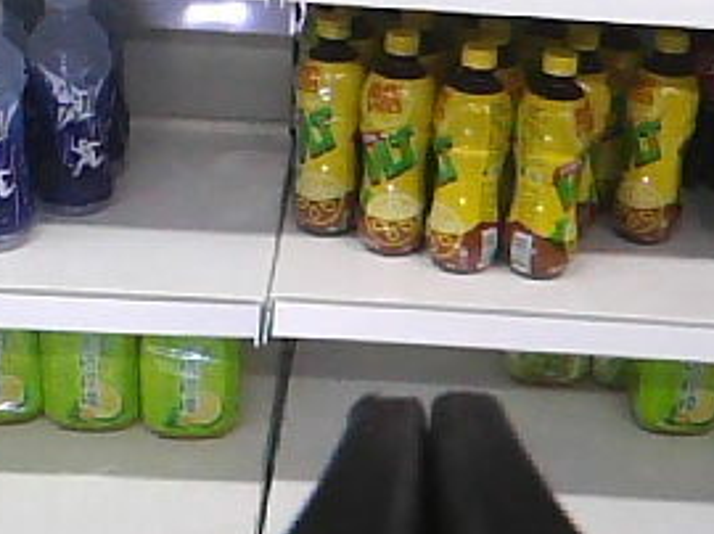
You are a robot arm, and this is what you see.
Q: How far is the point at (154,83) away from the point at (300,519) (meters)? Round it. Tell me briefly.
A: Roughly 1.34 m.
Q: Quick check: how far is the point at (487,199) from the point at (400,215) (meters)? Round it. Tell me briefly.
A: About 0.08 m.
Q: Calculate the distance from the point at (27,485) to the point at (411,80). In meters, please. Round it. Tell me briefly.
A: Around 0.54 m.
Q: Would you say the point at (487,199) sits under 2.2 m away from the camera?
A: Yes.
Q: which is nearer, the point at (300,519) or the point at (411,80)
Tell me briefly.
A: The point at (300,519), by the look of it.
